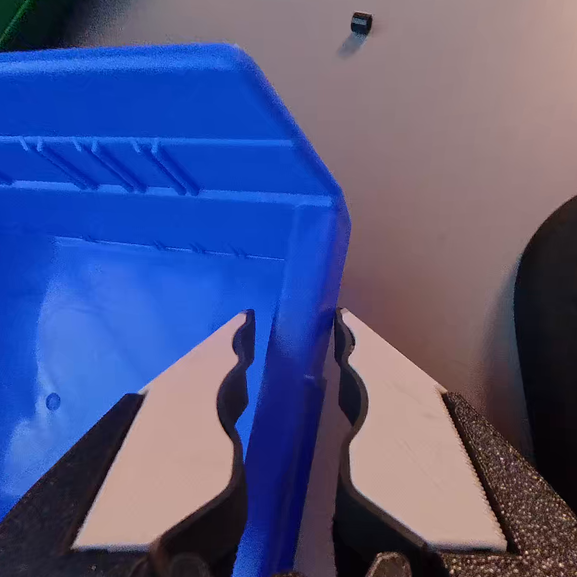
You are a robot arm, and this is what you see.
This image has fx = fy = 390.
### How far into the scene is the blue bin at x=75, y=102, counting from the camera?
124mm

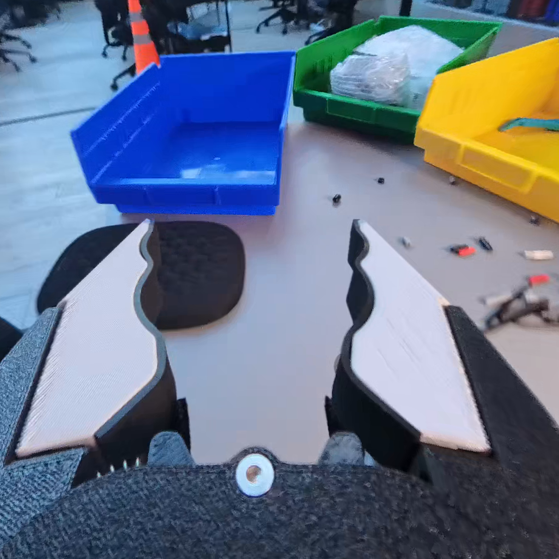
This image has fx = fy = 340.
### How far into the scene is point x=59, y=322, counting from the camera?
81mm

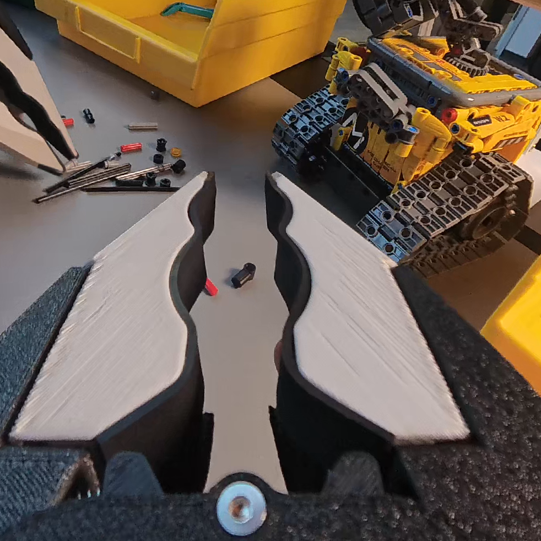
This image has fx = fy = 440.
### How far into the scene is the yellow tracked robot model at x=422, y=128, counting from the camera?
238mm

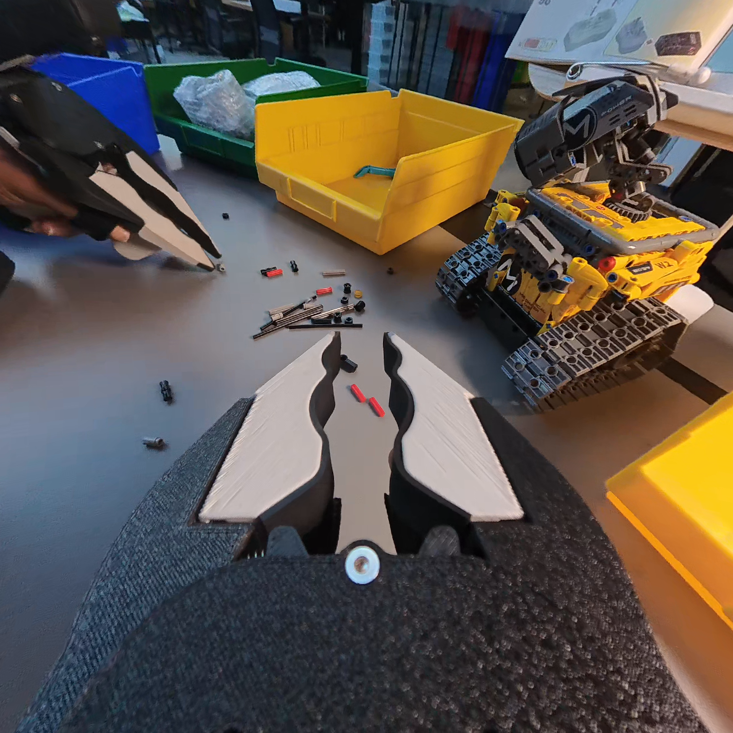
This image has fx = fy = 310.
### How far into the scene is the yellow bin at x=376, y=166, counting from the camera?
532mm

